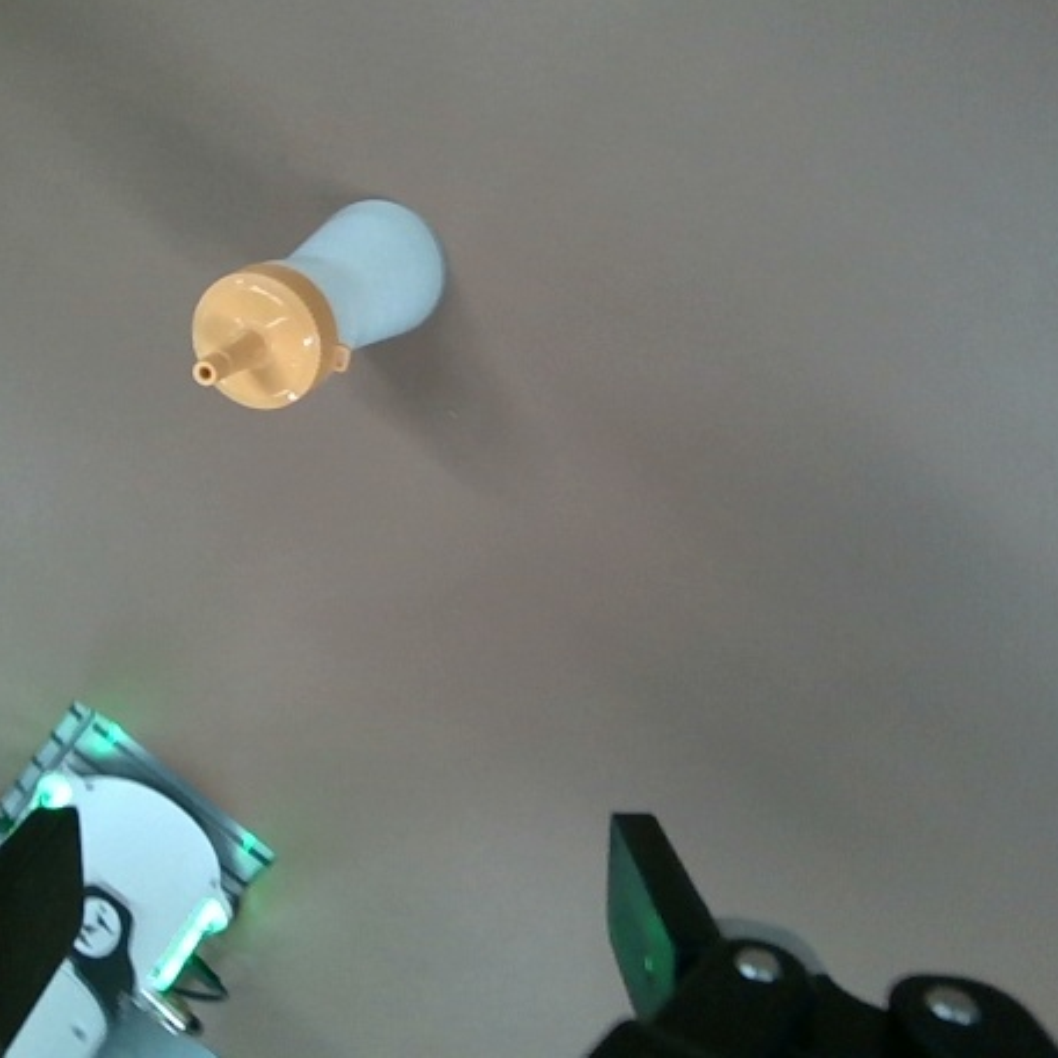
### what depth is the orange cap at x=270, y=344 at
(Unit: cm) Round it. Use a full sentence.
The z-distance from the camera to the orange cap at x=270, y=344 is 33cm.

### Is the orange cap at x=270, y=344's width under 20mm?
no

